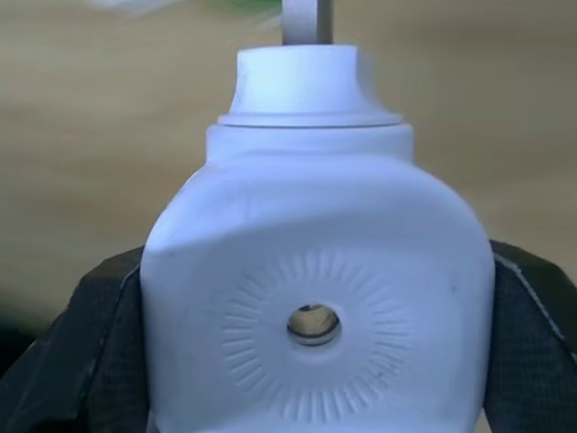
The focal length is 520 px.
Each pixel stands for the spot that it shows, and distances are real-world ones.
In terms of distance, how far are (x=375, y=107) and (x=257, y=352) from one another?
1.76 inches

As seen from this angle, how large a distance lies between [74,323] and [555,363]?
64 mm

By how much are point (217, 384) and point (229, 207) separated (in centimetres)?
3.0

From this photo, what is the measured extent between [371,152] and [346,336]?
3.0 centimetres

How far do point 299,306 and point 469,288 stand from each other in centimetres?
2.7

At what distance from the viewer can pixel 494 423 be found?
8.8 centimetres

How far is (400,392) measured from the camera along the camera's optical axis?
0.088 meters

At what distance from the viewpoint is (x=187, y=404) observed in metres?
0.084

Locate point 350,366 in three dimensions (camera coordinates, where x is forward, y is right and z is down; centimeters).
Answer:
(8.7, 1.0, 2.5)

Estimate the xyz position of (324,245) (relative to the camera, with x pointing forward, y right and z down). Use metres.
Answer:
(0.079, 0.005, 0.005)

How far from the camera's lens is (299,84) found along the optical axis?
0.080 m

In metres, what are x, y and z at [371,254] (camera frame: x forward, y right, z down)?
(0.080, 0.013, 0.006)

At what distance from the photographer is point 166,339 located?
0.081 metres

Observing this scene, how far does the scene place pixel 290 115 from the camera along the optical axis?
8.1 cm

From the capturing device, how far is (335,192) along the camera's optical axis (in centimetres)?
7.7

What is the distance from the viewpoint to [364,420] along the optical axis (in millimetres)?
88

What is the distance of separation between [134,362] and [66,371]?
0.019m

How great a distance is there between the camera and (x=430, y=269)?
0.080 m
